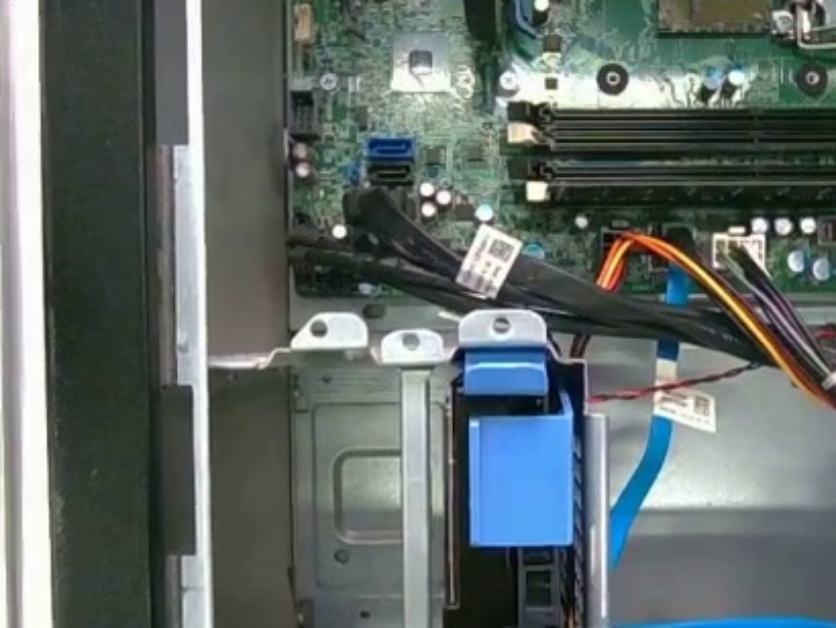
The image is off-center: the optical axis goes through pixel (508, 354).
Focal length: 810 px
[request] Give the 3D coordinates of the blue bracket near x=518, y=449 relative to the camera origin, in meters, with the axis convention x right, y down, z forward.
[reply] (0.002, 0.019, 0.163)
